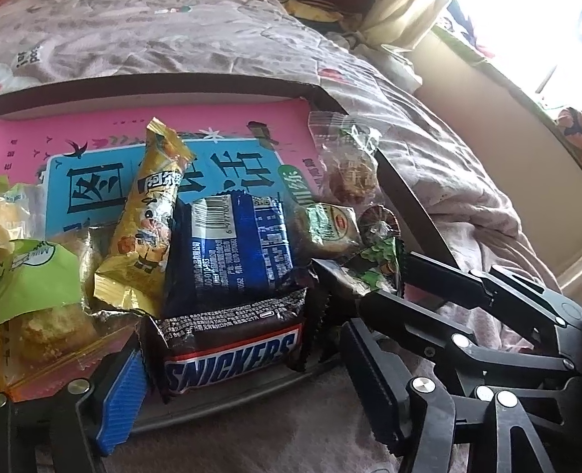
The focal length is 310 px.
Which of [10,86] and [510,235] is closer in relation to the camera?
[10,86]

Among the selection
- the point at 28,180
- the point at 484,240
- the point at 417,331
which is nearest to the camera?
the point at 417,331

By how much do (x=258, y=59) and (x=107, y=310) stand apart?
0.378 metres

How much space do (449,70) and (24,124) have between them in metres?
1.836

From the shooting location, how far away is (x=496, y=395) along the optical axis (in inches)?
2.76

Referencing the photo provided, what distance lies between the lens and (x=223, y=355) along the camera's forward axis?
10.4 centimetres

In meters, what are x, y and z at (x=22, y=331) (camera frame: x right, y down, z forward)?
(-0.100, 0.036, 0.079)

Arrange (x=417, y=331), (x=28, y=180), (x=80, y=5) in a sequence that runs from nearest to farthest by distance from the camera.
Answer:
(x=417, y=331) < (x=28, y=180) < (x=80, y=5)

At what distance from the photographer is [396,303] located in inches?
4.86

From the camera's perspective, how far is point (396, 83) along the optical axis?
1.235 metres

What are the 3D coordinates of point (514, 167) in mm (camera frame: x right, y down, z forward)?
(1132, -346, 1220)

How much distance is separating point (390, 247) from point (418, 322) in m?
0.056

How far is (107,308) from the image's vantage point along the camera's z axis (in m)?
0.101

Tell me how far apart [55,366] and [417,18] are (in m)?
1.817

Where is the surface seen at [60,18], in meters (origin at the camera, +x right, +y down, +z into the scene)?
(-0.367, -0.375, 0.306)

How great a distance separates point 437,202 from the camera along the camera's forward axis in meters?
0.283

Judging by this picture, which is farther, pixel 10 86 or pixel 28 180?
pixel 10 86

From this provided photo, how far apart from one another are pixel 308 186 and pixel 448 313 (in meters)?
0.135

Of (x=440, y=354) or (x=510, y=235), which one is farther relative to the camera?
(x=510, y=235)

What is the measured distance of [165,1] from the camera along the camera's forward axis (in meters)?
0.493

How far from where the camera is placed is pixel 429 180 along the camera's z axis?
269 mm

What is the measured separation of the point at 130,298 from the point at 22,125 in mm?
174

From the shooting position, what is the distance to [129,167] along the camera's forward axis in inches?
6.78
